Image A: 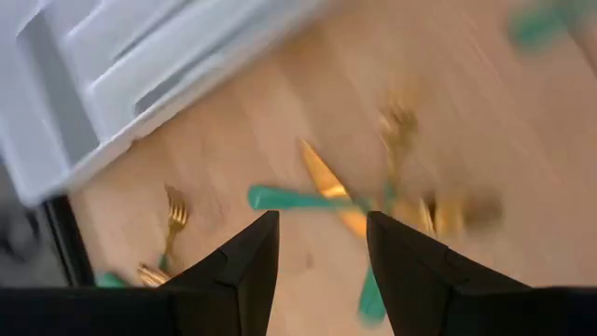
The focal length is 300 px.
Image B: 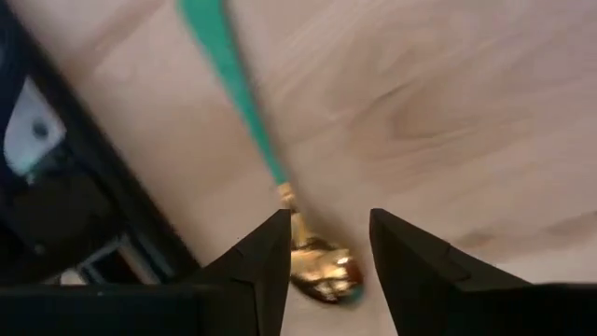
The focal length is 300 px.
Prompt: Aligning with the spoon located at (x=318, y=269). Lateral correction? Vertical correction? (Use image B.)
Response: left: 0.0 in; down: 2.2 in

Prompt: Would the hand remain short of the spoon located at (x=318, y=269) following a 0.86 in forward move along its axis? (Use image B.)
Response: yes

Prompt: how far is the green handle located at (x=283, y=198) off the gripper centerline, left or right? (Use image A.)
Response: left: 1.0 in

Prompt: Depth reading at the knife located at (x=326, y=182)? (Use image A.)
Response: 9.8 in

